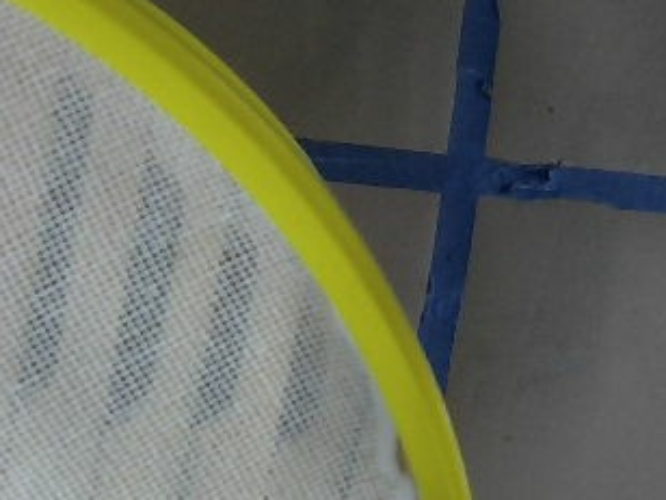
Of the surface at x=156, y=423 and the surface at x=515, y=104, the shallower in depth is the surface at x=156, y=423.
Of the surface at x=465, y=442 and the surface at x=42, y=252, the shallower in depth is the surface at x=42, y=252.
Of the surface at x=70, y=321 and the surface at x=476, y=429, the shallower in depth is the surface at x=70, y=321.
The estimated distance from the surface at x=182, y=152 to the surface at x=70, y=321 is 3.3 cm.
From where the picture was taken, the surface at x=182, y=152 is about 14.9 cm away.
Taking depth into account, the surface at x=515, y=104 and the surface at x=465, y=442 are 9.2 cm apart.
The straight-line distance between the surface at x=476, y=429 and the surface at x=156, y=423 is 13.0 cm.
